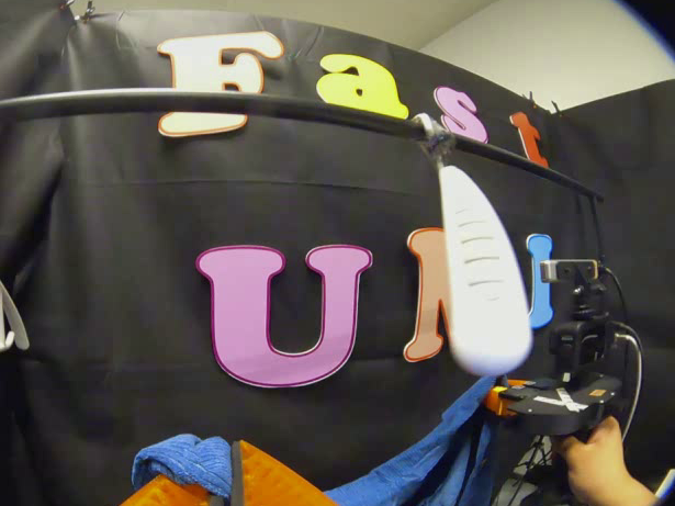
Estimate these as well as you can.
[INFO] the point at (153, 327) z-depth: 51.0 cm
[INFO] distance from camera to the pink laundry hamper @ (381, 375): no pink laundry hamper in view
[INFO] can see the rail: yes
